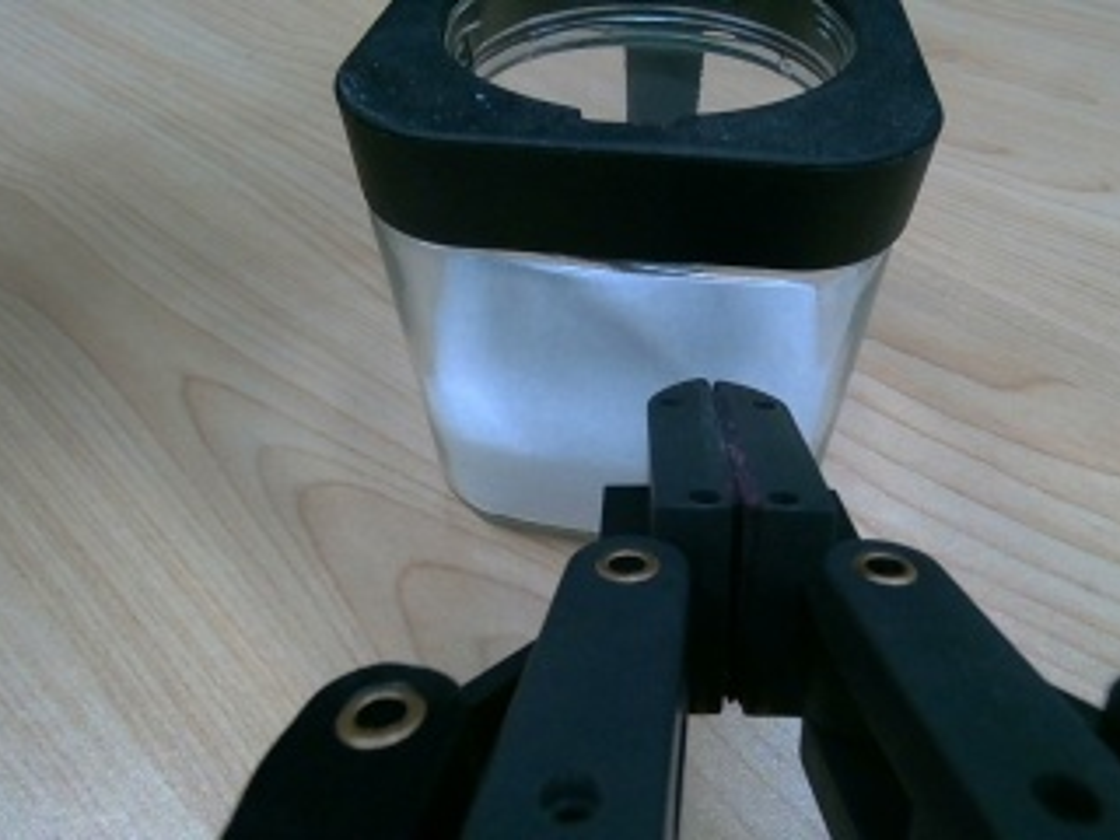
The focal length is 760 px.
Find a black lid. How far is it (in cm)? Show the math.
Pixel: (775, 183)
Edges: (348, 134), (936, 134)
Size in pixels = 936 − 348 = 588 px
Actual size ≈ 6.7 cm
Distance = focal length × actual size ÷ size in pixels = 760 × 6.7 ÷ 588 = 8.7 cm
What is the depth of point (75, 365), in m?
0.171
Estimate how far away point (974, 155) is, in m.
0.244
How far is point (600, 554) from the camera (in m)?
0.075
